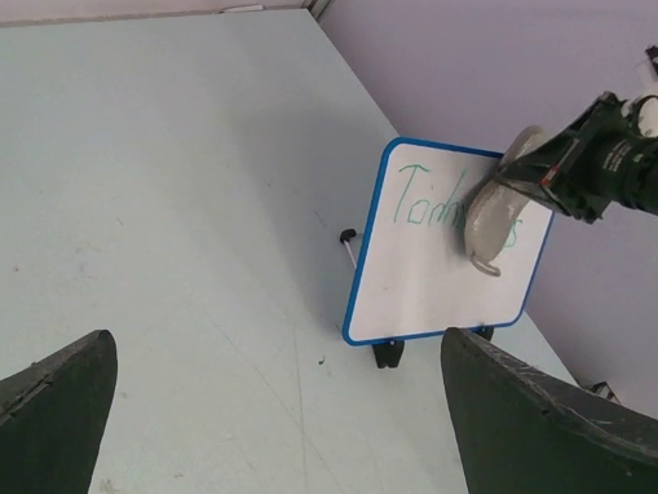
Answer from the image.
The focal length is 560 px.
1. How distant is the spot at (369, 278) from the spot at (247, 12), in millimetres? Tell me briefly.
Straight-line distance, the spot at (247, 12) to the spot at (369, 278): 458mm.
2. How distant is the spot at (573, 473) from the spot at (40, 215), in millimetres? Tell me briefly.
Straight-line distance, the spot at (40, 215) to the spot at (573, 473): 482mm.
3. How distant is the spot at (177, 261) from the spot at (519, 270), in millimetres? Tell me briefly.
Straight-line distance, the spot at (519, 270) to the spot at (177, 261): 417mm.
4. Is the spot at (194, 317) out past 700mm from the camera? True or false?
False
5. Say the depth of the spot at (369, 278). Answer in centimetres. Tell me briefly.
The distance from the camera to the spot at (369, 278) is 54.6cm.
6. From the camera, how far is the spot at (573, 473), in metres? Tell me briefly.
The estimated depth of the spot at (573, 473) from the camera is 0.083m.
